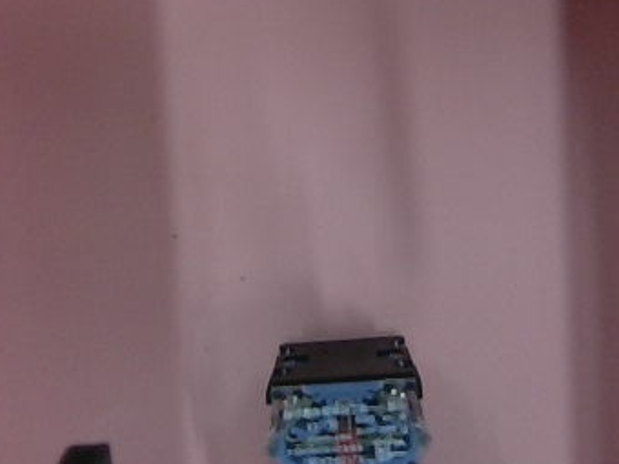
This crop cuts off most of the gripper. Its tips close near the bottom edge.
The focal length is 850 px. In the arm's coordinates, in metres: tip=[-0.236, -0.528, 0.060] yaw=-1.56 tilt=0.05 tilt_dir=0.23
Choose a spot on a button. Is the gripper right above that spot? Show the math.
Button: pixel (345, 446)
Where the gripper would land: (358, 410)
Offset right in the picture ~ -0.003 m
Offset up in the picture ~ -0.008 m
Picture right, in the arm's axes = (cos(yaw), sin(yaw)) = (cos(-1.56), sin(-1.56)) = (0.011, -1.000)
Picture up, in the arm's axes = (-sin(yaw), cos(yaw)) = (1.000, 0.011)
Move = offset right * picture right + offset up * picture up = -0.003 * (0.011, -1.000) + (-0.008) * (1.000, 0.011) = (-0.008, 0.003) m
Target = tip + move = (-0.236, -0.528) + (-0.008, 0.003) = (-0.244, -0.525) m
Distance to move = sqrt((-0.008)**2 + 0.003**2) = 0.009 m
Lined up (within 0.02 m)? 0.009 < 0.02, so yes
